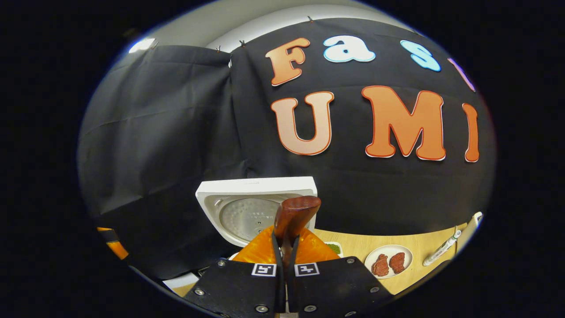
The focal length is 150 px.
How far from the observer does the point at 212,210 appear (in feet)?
0.732

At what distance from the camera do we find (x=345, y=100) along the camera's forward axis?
0.477m

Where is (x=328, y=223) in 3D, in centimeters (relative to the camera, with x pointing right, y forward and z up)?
(23.7, 65.8, -37.1)

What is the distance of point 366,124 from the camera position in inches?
18.18

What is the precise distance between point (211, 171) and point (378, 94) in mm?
871

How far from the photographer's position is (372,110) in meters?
0.431

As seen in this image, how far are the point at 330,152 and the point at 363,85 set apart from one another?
1.154ft

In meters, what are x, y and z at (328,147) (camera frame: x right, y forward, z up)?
(0.190, 0.576, 0.070)

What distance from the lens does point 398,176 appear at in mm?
431

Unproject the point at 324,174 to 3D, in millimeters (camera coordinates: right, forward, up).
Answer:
(185, 615, -65)

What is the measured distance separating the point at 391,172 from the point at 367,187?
0.130 m

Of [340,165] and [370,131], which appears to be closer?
[370,131]

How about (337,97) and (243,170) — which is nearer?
(337,97)

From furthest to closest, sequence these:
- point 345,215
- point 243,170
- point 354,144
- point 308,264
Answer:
point 243,170 → point 345,215 → point 354,144 → point 308,264

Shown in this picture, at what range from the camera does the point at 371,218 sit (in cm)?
52.9

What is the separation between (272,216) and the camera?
23.7 cm

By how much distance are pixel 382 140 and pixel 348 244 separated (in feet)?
1.606

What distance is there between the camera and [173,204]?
0.478 m

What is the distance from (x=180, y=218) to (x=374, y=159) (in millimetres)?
918

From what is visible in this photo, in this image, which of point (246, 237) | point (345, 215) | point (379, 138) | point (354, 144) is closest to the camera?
point (246, 237)

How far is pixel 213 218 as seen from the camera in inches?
8.99

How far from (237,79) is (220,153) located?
21.33 inches

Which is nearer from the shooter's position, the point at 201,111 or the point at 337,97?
the point at 337,97
